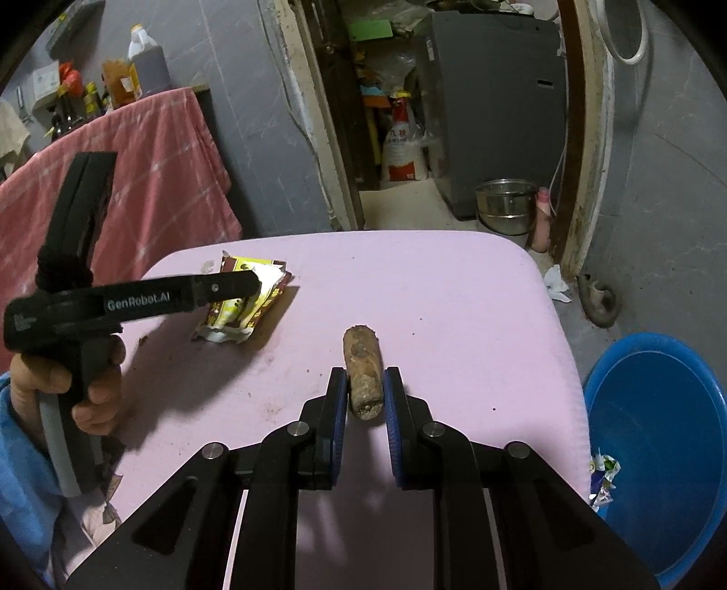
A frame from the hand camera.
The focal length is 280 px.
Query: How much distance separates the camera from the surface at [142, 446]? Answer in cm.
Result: About 12.7 cm from the camera.
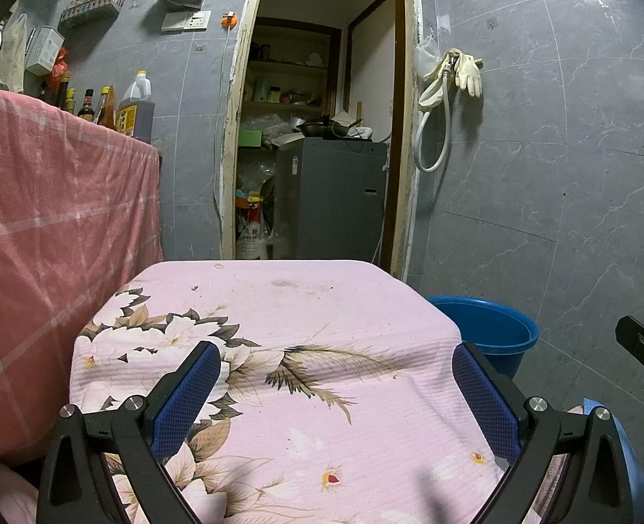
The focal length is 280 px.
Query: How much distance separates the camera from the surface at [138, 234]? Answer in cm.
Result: About 52.1 cm from the camera.
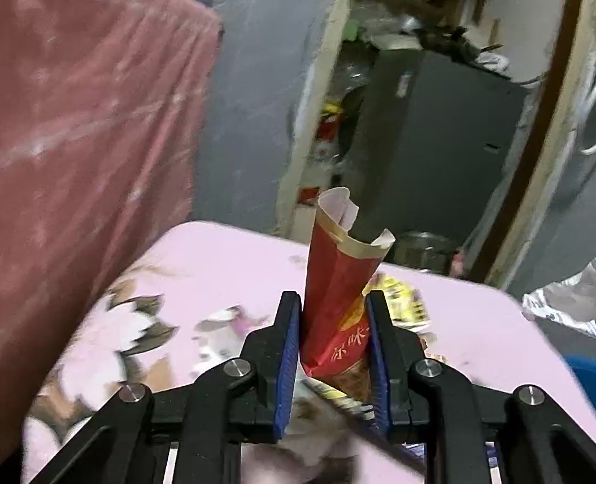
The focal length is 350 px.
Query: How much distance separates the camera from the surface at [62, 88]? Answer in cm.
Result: About 17.6 cm from the camera.
